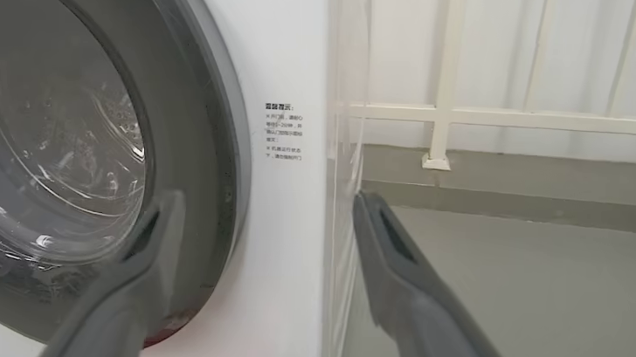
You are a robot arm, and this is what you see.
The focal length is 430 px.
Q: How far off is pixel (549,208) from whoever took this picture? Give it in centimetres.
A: 117.4 cm
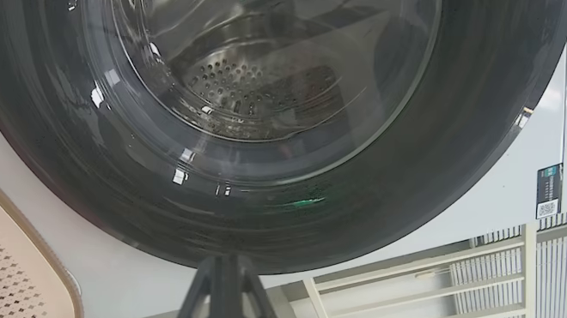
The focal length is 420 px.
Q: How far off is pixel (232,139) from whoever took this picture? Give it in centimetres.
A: 45.9 cm
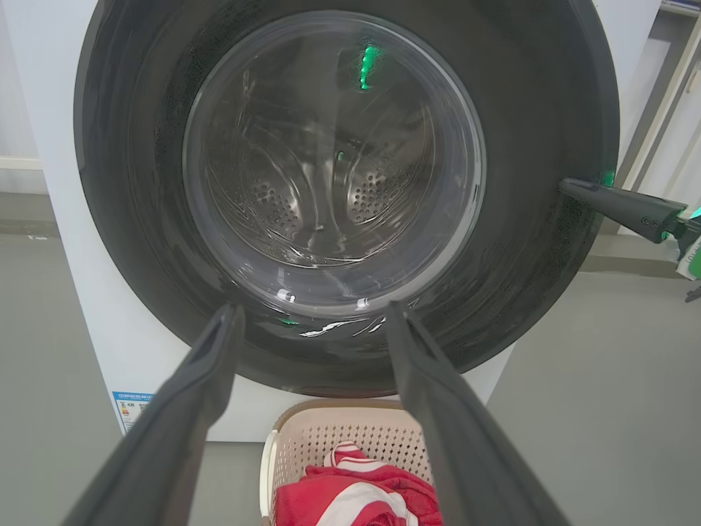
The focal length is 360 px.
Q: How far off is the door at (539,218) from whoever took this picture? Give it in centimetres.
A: 38.3 cm
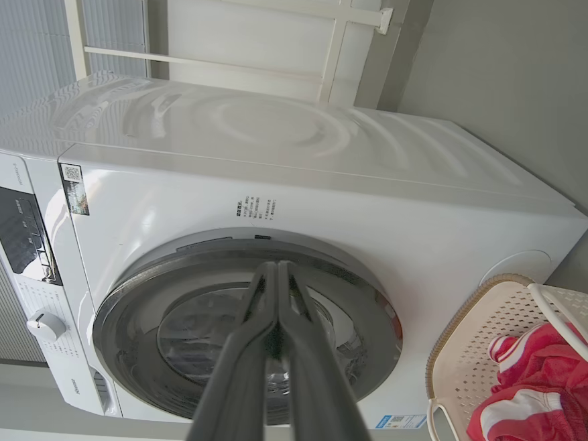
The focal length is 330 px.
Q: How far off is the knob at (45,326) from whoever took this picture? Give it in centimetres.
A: 48.7 cm
